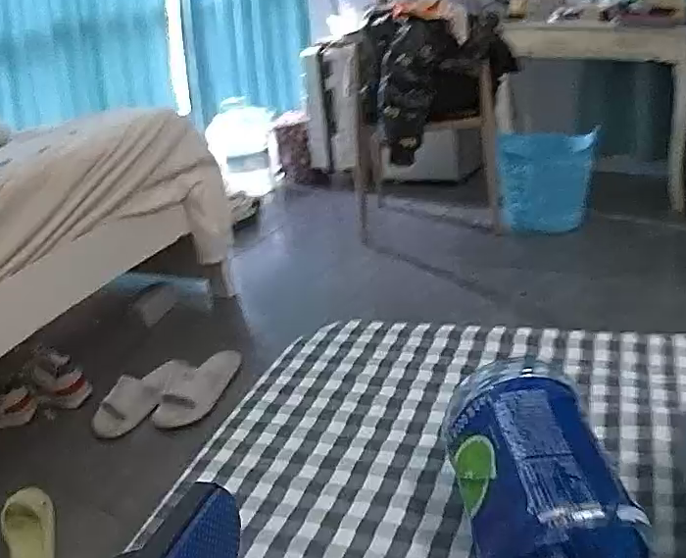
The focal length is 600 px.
Checking the surface at <149, 207> against the surface at <444, 108>, the one with less depth is the surface at <149, 207>.
Of the surface at <306, 330> and the surface at <175, 550>, the one farther from the camera is the surface at <306, 330>.
When the surface at <408, 59> and the surface at <259, 3> are compared by distance to the camera, the closer is the surface at <408, 59>.
Seen from the camera, the surface at <296, 413> lies at a depth of 0.37 metres.
